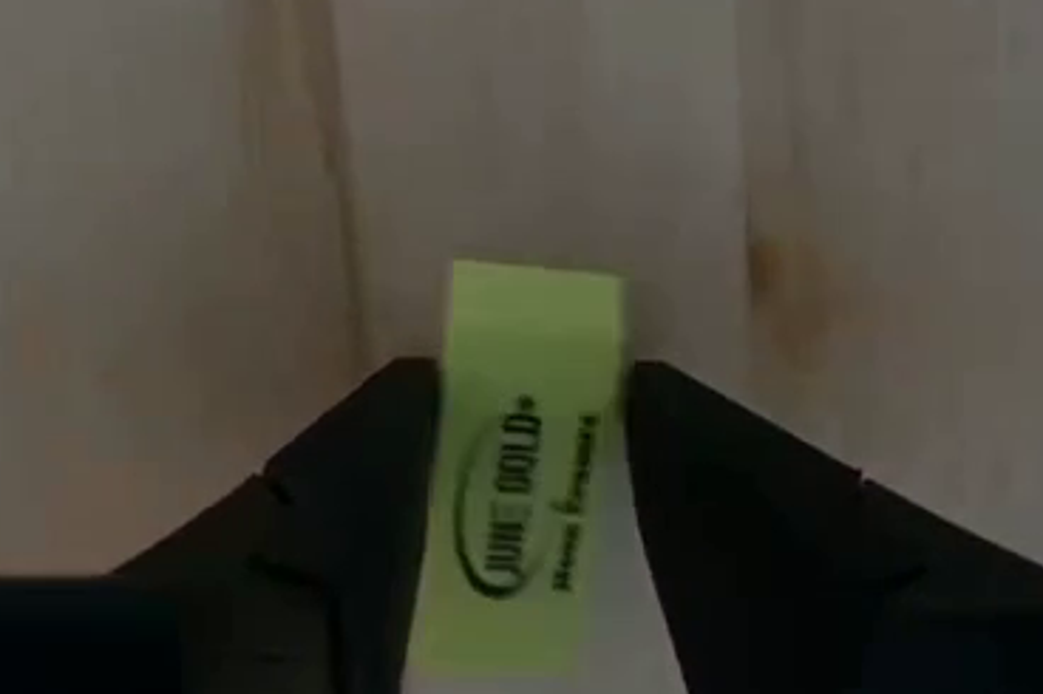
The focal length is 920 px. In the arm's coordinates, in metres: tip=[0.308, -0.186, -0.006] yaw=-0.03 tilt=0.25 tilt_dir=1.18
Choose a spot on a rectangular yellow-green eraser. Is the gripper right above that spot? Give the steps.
Rectangular yellow-green eraser: pixel (531, 355)
Going straight down, the gripper lands at: (544, 414)
Gap right in the picture ≈ -0.001 m
Gap up in the picture ≈ 0.008 m
Picture right, in the arm's axes = (cos(yaw), sin(yaw)) = (cos(-0.03), sin(-0.03)) = (1.000, -0.030)
Picture up, in the arm's axes = (-sin(yaw), cos(yaw)) = (0.030, 1.000)
Move = gap right × picture right + gap up × picture up = -0.001 × (1.000, -0.030) + 0.008 × (0.030, 1.000) = (-0.001, 0.008) m
Goal = tip + move = (0.308, -0.186) + (-0.001, 0.008) = (0.307, -0.178) m
Length of the move = √((-0.001)² + 0.008²) = 0.008 m
Lined up (within 0.02 m)? 0.008 < 0.02, so yes
